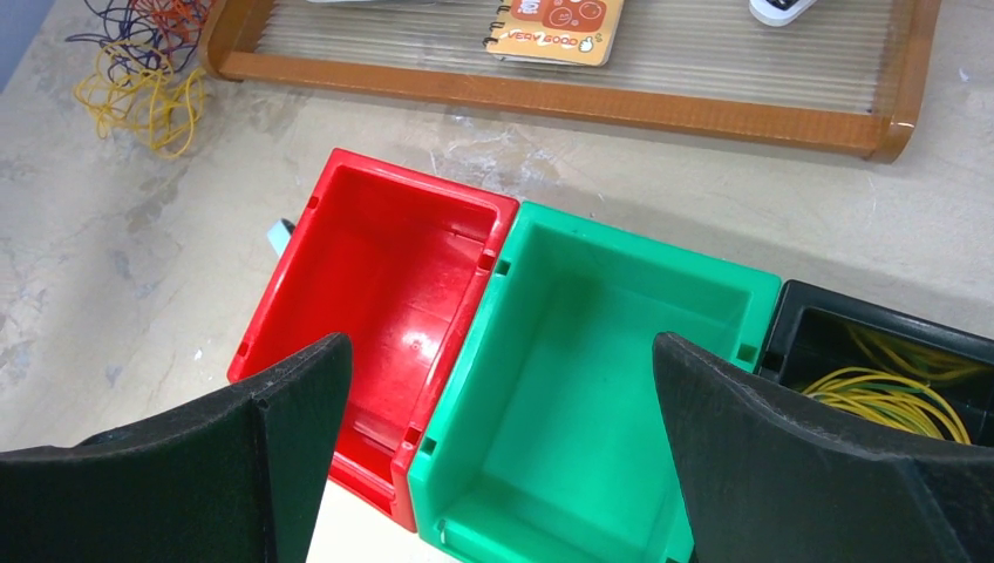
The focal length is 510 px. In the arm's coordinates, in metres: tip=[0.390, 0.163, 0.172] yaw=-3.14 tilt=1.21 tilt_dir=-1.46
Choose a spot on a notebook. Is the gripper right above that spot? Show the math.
Notebook: pixel (557, 32)
Spot straight below the gripper: (582, 393)
Offset right in the picture ≈ 0.000 m
Offset up in the picture ≈ 0.224 m
Picture right, in the arm's axes = (cos(yaw), sin(yaw)) = (cos(-3.14), sin(-3.14)) = (-1.000, -0.002)
Picture up, in the arm's axes = (-sin(yaw), cos(yaw)) = (0.002, -1.000)
Move = offset right × picture right + offset up × picture up = 0.000 × (-1.000, -0.002) + 0.224 × (0.002, -1.000) = (0.000, -0.224) m
New position = tip + move = (0.390, 0.163) + (0.000, -0.224) = (0.390, -0.061) m
Distance to move = √(0.000² + (-0.224)²) = 0.224 m
Lined up (within 0.02 m)? 0.224 ≥ 0.02, so no
